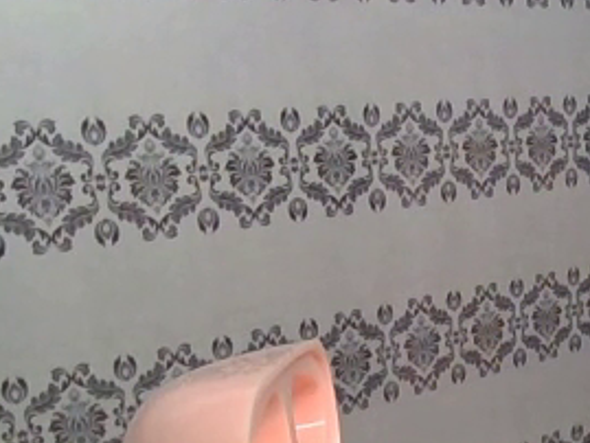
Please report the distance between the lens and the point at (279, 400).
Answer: 84mm.
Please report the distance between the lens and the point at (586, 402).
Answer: 682mm.
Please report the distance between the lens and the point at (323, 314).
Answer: 569mm.
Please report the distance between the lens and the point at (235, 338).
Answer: 542mm.
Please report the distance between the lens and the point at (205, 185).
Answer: 529mm.
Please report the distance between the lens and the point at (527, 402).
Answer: 653mm.
